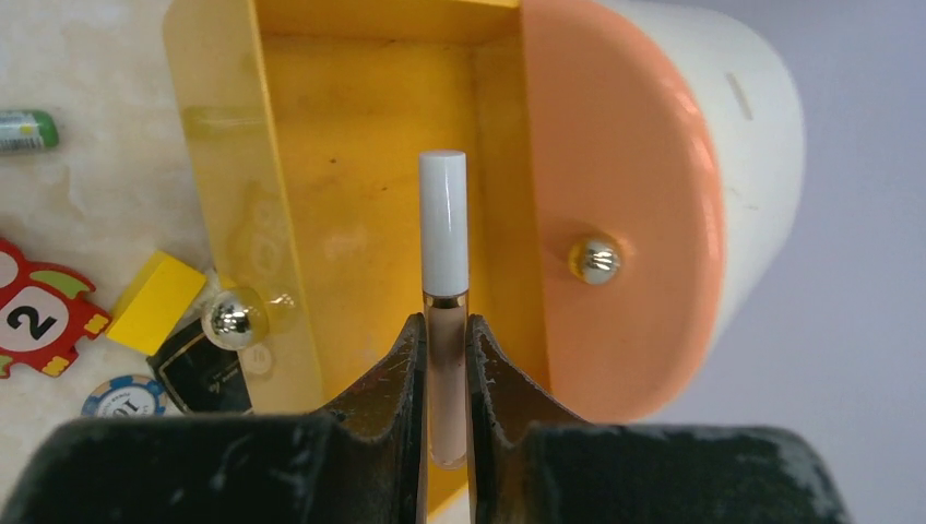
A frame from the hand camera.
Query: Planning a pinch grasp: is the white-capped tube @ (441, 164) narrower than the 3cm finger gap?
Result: Yep
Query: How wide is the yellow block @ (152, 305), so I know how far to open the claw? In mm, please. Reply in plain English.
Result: The real-world width of the yellow block @ (152, 305) is close to 30mm.
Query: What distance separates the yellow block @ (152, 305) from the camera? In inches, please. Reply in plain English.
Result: The camera sees the yellow block @ (152, 305) at a depth of 9.7in.
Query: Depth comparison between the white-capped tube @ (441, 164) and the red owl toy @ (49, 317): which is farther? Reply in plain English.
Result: Of the pair the white-capped tube @ (441, 164) and the red owl toy @ (49, 317), the one farther out is the red owl toy.
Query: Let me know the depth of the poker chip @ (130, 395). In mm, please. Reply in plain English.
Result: From the lens, the poker chip @ (130, 395) is about 264mm away.
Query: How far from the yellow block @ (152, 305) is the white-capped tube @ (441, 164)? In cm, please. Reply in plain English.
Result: The white-capped tube @ (441, 164) and the yellow block @ (152, 305) sit about 20.9cm from each other.
